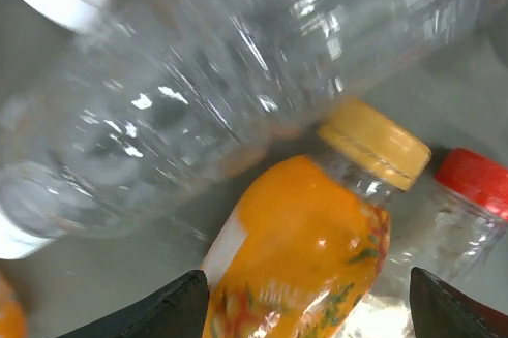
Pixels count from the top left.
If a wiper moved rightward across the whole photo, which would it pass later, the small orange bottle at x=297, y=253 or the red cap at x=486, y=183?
the red cap

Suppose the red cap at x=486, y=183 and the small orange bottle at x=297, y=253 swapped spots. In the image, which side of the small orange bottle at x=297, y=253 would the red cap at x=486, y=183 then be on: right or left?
left

